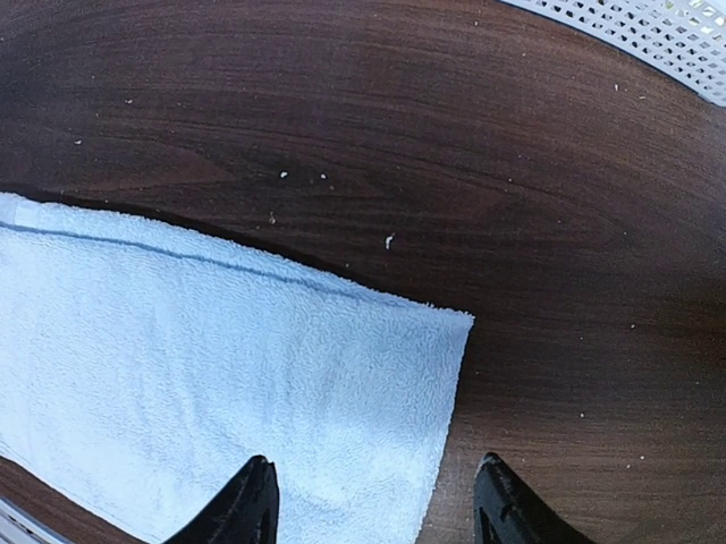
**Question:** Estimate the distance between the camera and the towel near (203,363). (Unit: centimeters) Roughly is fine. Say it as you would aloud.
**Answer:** Seventeen centimetres.

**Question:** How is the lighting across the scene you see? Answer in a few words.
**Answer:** Uneven, with darker shadow at right

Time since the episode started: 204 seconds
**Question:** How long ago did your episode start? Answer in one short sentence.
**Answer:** The episode started 204 seconds ago.

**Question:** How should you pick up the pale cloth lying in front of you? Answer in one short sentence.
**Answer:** Pinch it gently at a corner or edge and lift it slowly.

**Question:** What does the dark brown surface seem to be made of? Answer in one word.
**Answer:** Wood

